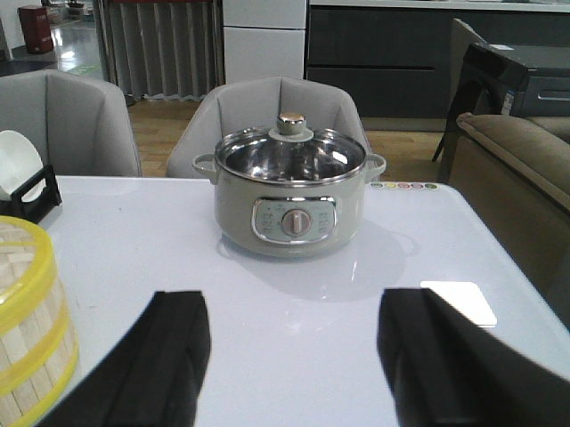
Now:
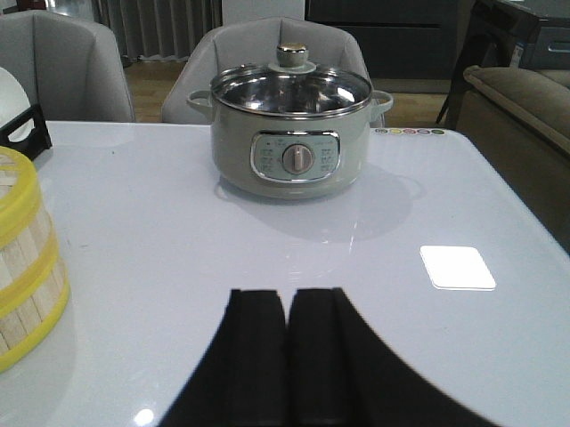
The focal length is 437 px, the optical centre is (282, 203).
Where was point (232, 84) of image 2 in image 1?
[234, 148]
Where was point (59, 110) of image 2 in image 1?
[68, 163]
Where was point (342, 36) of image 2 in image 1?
[339, 94]
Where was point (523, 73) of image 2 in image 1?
[514, 121]
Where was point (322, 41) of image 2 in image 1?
[320, 98]
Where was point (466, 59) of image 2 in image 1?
[459, 102]
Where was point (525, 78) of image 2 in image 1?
[517, 126]
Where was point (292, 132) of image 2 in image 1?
[291, 199]
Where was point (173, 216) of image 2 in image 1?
[177, 275]
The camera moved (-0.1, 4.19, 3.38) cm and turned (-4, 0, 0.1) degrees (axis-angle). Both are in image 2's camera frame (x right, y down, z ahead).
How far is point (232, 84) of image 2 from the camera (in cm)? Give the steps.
Same point in image 1: (234, 148)
Lens distortion: small
Without the rotation = (234, 148) rotated by (4, 0, -0.1) degrees = (233, 117)
Parallax in y = 117 − 84 = 33 px
Pixels from centre = 117 − 203 = -86 px
Depth = (focal length × move down − pixels from centre × move ahead) ÷ parallax = (437 × 4.19 − (-86) × 3.38) ÷ 33 = (1831.03 − (-290.68)) ÷ 33 = 2121.71 ÷ 33 = 64.3 cm
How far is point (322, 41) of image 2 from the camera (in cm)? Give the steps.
Same point in image 1: (320, 98)
Lens distortion: small
Without the rotation = (320, 98) rotated by (4, 0, -0.1) degrees = (321, 65)
Parallax in y = 65 − 41 = 24 px
Pixels from centre = 65 − 203 = -138 px
Depth = (focal length × move down − pixels from centre × move ahead) ÷ parallax = (437 × 4.19 − (-138) × 3.38) ÷ 24 = (1831.03 − (-466.44)) ÷ 24 = 2297.47 ÷ 24 = 95.7 cm
